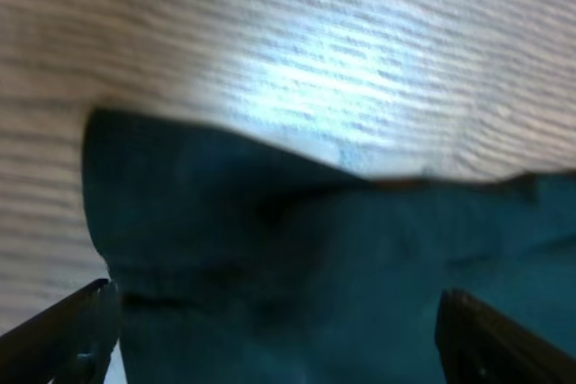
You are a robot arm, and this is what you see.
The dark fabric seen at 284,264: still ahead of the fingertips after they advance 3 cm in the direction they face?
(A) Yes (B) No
(A) Yes
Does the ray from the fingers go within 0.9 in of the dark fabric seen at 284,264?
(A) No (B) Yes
(A) No
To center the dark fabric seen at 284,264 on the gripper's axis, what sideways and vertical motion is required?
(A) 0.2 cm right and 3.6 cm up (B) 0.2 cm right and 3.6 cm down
(B) 0.2 cm right and 3.6 cm down
